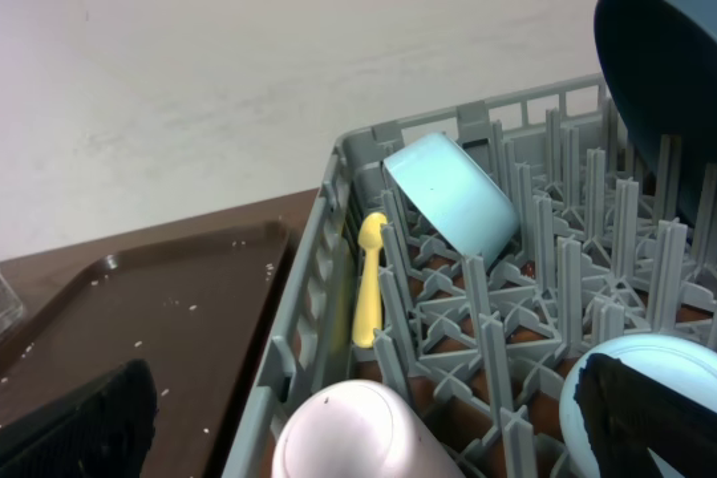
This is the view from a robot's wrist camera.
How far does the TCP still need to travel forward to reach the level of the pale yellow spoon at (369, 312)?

About 20.5 centimetres along the axis.

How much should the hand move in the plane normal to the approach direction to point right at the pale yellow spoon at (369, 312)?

You'd move 0.7 centimetres right and 11.9 centimetres down.

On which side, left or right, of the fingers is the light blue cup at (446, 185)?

Pretty sure it's right.

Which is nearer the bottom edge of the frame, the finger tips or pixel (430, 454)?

Pixel (430, 454) is nearer the bottom of the frame than the finger tips.

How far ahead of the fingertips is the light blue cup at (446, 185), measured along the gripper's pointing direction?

The light blue cup at (446, 185): 21.9 centimetres.

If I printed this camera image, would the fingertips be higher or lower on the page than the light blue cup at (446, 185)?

The fingertips are lower in the camera image.

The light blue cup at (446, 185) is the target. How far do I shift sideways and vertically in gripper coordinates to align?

The gripper should go 6.1 centimetres right and 2.2 centimetres down.

